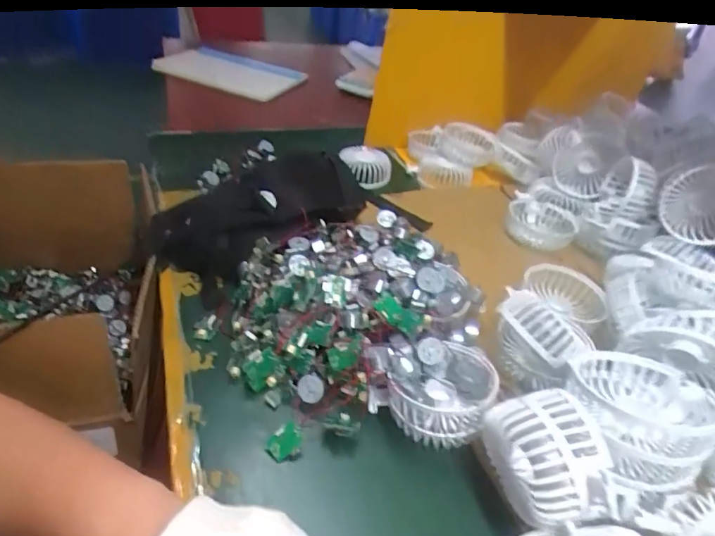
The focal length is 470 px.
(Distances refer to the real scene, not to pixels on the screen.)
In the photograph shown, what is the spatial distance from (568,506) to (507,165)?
601 mm

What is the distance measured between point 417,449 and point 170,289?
300mm

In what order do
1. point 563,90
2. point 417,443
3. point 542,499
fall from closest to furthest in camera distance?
point 542,499, point 417,443, point 563,90

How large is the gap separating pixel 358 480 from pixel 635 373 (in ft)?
0.78

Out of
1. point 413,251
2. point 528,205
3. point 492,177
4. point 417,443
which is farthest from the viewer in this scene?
point 492,177

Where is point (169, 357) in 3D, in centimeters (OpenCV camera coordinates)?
(-17.9, 8.5, 42.8)

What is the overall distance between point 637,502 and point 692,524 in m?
0.03

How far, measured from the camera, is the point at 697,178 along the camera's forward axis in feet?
1.89

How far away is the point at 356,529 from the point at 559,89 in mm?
973

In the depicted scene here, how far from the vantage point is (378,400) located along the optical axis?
1.366ft

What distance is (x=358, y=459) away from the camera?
0.40 meters

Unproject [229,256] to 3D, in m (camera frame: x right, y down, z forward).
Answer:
(-0.153, -0.013, 0.543)

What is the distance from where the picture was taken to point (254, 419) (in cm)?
40.2

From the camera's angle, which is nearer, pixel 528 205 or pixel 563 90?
pixel 528 205

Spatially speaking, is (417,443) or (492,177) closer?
(417,443)

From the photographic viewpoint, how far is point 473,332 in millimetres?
490

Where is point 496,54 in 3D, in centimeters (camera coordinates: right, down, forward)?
(25.2, -39.2, 88.9)

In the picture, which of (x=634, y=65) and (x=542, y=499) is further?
(x=634, y=65)

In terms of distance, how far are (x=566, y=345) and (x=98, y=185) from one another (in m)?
0.70

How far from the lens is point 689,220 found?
1.977 feet

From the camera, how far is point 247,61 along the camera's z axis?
1.19 meters

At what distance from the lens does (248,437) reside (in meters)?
0.39

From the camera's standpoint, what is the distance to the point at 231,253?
54.0 centimetres
